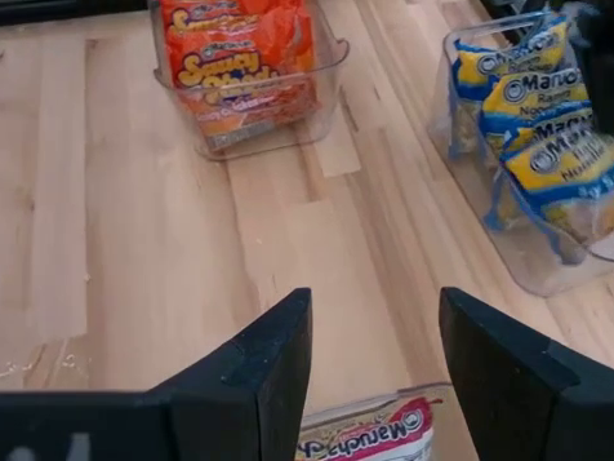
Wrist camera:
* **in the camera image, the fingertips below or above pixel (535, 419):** above
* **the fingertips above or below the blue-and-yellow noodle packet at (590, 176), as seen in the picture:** below
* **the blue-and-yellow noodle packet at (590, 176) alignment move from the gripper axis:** 19.2 cm to the right and 2.1 cm down
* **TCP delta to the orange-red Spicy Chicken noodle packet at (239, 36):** 10.6 cm to the left, 8.9 cm up and 32.7 cm forward
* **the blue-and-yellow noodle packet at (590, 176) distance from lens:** 34.0 cm
